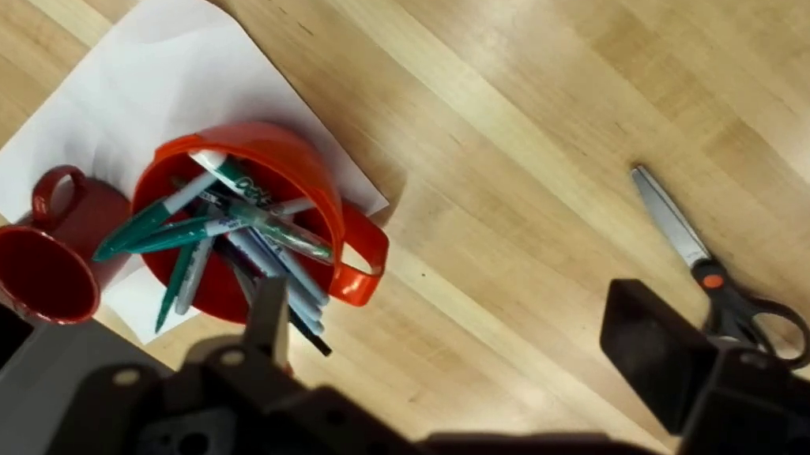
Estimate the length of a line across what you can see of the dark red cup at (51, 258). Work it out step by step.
Real size ~ 12.1 cm
Endpoints: (18, 312), (99, 180)
Apparent size = sqrt((99 - 18)**2 + (312 - 180)**2) = 155 px
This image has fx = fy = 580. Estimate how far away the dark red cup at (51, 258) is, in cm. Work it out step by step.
Depth = focal length * real size / apparent size = 580 * 12.1 / 155 = 45.3 cm
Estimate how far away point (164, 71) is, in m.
0.39
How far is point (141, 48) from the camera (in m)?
0.38
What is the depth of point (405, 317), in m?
0.48
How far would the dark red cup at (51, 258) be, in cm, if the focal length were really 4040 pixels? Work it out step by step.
Depth = focal length * real size / apparent size = 4040 * 12.1 / 155 = 315.4 cm
